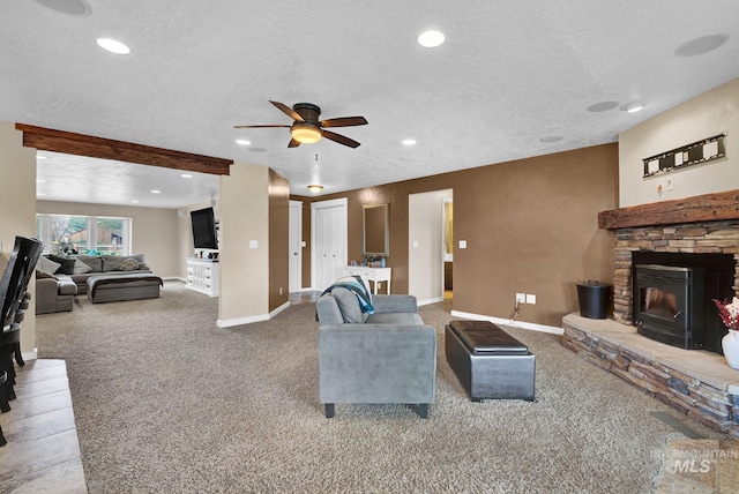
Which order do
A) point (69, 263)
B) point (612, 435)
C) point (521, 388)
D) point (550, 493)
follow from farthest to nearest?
1. point (69, 263)
2. point (521, 388)
3. point (612, 435)
4. point (550, 493)

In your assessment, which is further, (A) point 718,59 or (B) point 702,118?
(B) point 702,118

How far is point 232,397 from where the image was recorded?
2.59 meters

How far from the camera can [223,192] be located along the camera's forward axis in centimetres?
474

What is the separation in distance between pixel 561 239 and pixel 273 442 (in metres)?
4.02

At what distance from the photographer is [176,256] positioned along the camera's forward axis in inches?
418

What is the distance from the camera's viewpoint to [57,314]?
5609mm

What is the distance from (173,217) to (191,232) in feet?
4.34

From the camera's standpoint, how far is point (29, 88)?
259 cm

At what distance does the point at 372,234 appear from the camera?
22.2ft

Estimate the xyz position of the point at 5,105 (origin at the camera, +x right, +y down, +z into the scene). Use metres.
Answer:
(-3.10, -1.20, 2.89)

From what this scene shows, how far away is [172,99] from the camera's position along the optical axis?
279cm

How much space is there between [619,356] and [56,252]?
40.1ft

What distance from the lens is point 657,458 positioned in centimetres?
184

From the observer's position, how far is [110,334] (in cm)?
443

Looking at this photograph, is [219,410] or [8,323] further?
[219,410]

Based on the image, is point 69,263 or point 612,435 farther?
point 69,263

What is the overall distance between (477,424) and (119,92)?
3.59 meters

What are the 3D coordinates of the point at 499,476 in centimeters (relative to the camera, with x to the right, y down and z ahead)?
(65, 115, 171)

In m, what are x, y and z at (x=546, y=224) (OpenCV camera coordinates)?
(2.33, -0.30, 4.48)

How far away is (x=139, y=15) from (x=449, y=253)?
6.75 meters

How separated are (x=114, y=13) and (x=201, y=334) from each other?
11.9 ft

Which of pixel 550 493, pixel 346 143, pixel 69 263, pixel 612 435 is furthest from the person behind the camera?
pixel 69 263
